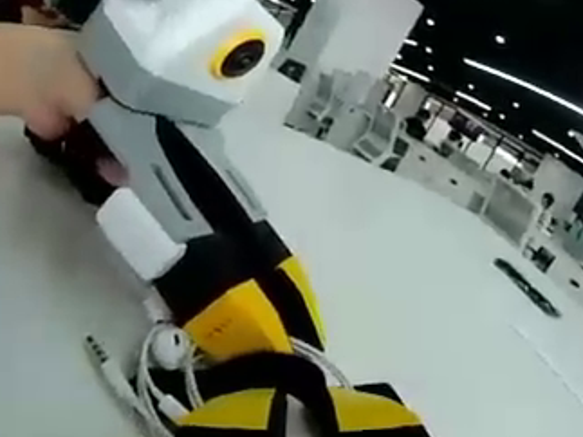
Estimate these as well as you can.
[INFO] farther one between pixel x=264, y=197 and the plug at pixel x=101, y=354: pixel x=264, y=197
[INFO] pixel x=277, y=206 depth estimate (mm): 324
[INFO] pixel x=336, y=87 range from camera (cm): 432.3
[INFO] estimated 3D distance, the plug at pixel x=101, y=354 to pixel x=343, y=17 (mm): 5042
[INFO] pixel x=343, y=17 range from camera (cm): 436.4
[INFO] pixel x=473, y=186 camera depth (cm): 262.3
